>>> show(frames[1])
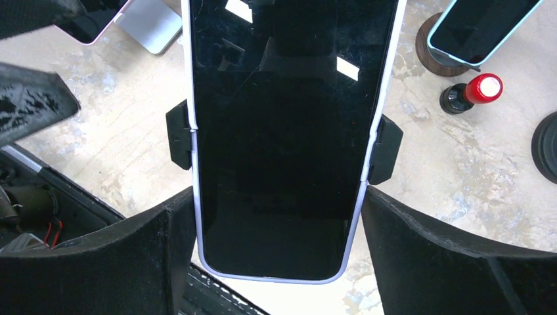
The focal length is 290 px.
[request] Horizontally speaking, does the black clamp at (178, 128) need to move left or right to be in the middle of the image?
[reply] right
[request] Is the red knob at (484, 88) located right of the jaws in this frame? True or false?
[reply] true
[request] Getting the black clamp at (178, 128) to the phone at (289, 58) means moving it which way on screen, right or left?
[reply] right
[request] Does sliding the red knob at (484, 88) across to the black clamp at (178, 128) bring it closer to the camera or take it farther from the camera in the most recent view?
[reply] closer
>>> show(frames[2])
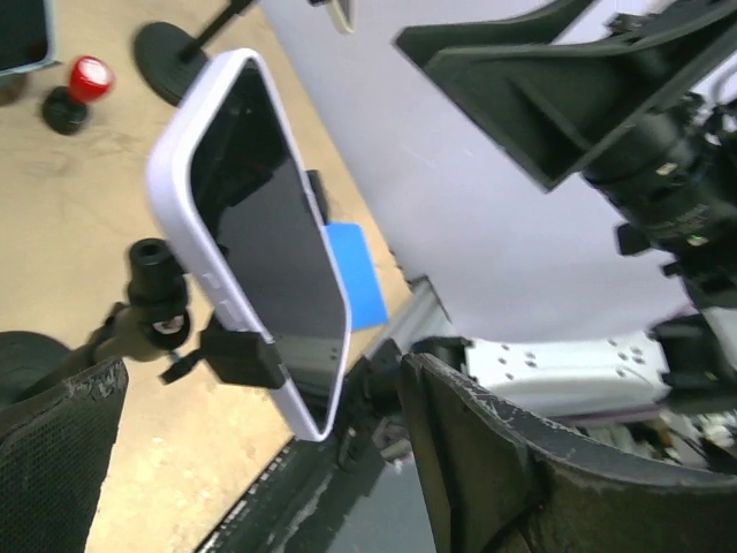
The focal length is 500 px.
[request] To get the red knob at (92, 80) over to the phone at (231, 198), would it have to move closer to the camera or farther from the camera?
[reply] closer
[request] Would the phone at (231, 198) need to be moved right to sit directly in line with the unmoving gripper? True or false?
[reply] true
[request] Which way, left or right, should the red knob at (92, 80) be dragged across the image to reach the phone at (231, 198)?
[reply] right
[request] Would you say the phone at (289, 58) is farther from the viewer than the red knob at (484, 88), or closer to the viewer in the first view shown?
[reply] closer
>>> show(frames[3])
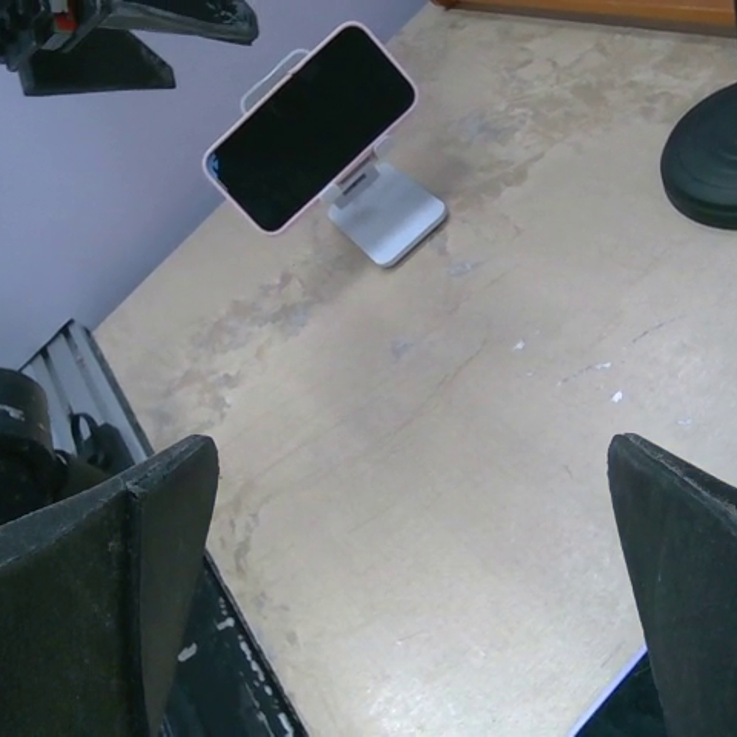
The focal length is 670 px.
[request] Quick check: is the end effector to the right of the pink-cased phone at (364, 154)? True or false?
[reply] true
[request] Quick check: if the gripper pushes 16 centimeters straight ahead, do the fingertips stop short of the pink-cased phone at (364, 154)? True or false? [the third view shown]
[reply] true
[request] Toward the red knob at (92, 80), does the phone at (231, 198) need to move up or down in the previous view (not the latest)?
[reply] up
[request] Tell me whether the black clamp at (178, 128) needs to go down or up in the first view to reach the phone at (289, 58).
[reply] up
